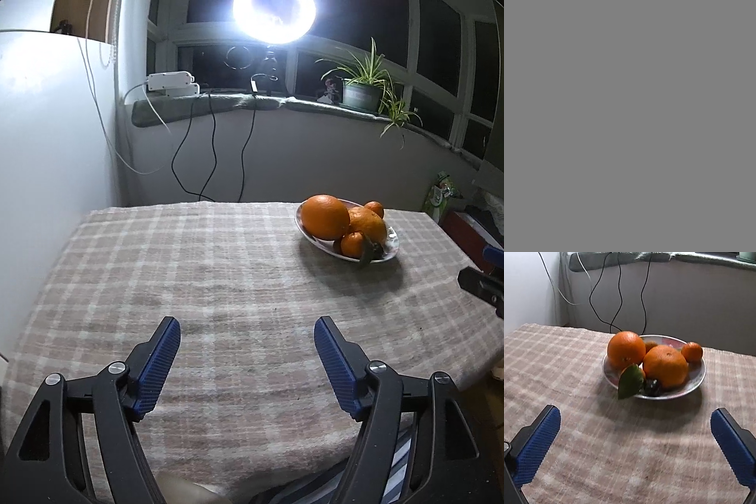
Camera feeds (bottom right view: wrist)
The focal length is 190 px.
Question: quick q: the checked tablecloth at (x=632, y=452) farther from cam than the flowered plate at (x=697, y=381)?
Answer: No.

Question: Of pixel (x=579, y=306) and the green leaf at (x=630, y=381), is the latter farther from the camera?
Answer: No.

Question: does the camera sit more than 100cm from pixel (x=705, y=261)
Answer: No.

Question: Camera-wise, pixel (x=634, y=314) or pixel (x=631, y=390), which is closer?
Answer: Pixel (x=631, y=390) is closer to the camera.

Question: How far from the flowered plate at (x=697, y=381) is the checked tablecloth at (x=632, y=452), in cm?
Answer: That's roughly 14.6cm.

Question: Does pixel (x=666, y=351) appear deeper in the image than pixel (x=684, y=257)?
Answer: No.

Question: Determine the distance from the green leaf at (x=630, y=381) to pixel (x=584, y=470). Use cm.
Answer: That's roughly 13.3cm.

